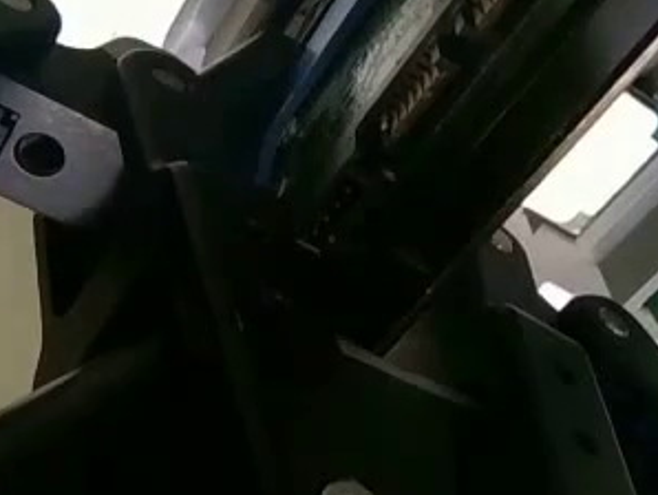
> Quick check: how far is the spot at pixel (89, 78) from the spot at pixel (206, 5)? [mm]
133 mm
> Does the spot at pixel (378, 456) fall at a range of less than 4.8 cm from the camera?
No
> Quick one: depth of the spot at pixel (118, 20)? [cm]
24.3 cm
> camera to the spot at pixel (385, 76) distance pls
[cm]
11.4 cm
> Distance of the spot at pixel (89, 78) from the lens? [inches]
4.4 in
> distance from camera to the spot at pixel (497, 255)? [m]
0.123 m
